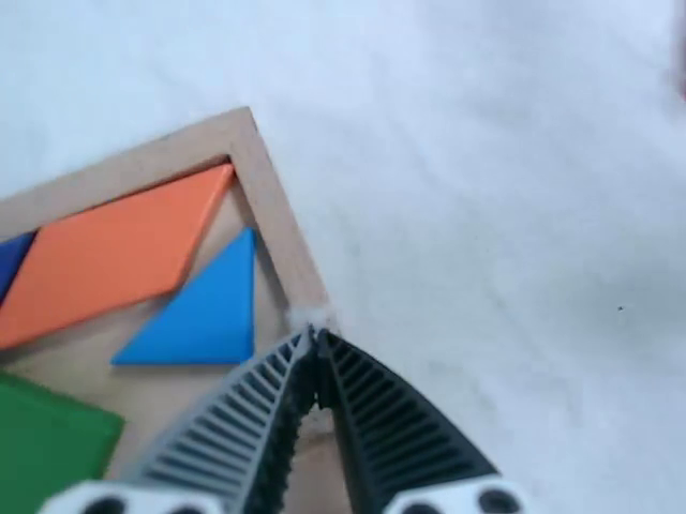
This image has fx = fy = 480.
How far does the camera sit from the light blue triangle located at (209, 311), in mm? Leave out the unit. 143
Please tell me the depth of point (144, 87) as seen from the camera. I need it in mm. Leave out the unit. 143
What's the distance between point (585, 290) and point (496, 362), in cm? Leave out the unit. 3.5
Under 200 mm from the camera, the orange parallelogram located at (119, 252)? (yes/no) Yes
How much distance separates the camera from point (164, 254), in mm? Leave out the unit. 141
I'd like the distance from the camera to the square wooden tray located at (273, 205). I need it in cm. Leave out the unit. 14.5
